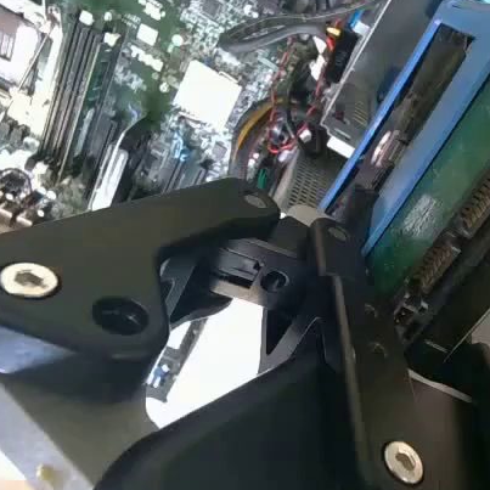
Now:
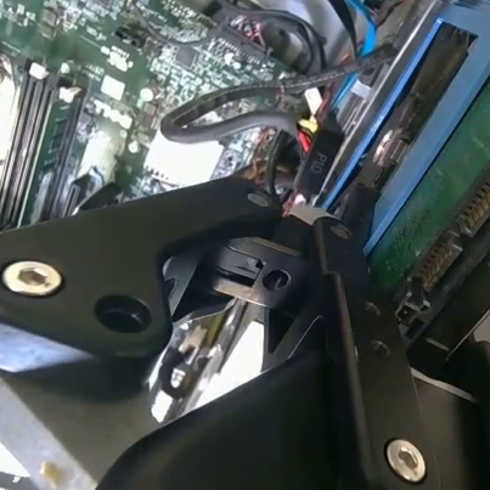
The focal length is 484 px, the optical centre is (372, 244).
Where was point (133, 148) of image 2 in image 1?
[163, 89]
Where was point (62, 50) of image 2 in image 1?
[105, 1]
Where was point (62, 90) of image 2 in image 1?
[107, 34]
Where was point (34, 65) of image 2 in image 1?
[84, 12]
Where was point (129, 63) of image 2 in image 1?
[162, 13]
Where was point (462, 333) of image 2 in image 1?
on the gripper
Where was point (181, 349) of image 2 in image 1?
hidden
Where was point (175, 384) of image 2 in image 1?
hidden
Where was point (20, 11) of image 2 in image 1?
out of view
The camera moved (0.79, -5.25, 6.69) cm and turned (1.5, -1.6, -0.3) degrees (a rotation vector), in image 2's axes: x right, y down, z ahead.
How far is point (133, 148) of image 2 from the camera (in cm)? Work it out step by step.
Match in image 1: (163, 89)
Lens distortion: small
Corrected for the turn = (163, 89) rotated by (-1.5, 1.6, 0.3) degrees = (181, 104)
Disparity in x = 181 - 133 = 48 px
Pixels from centre = 181 - 372 = -191 px
Depth = (focal length * move right - pixels from centre * move ahead) / disparity = (484 * 0.79 - (-191) * 6.69) / 48 = (382.36 - (-1277.79)) / 48 = 1660.15 / 48 = 34.6 cm
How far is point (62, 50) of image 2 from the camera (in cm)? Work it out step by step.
Match in image 1: (105, 1)
Lens distortion: too large to triangulate
Depth ~ 31.6 cm
